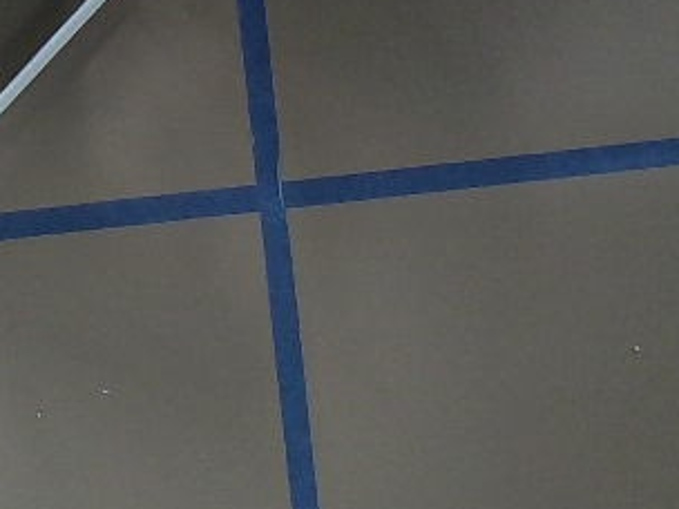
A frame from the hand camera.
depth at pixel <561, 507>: 0.39 metres
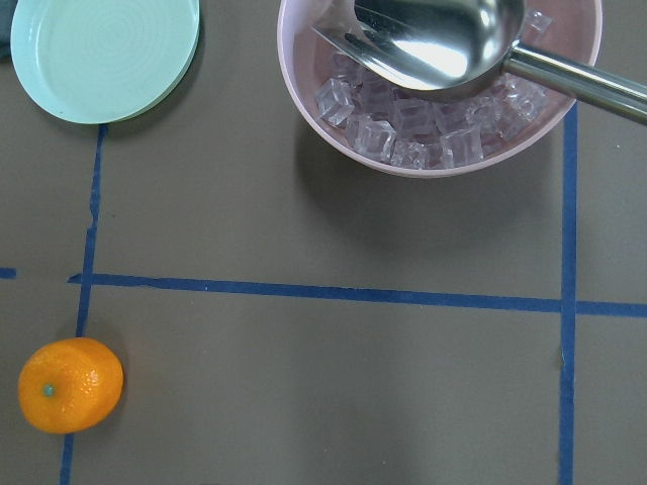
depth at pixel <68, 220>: 0.43 metres
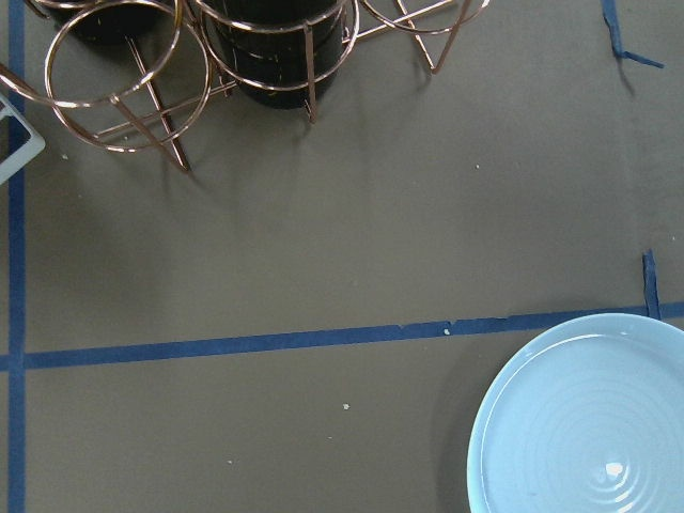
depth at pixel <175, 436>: 0.30 metres
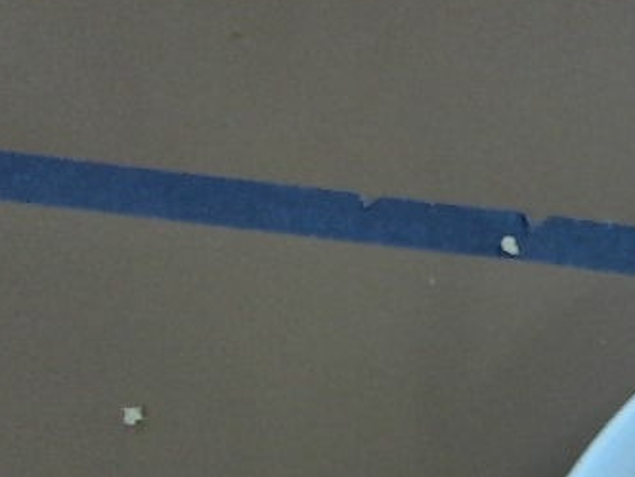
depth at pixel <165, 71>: 0.18 metres
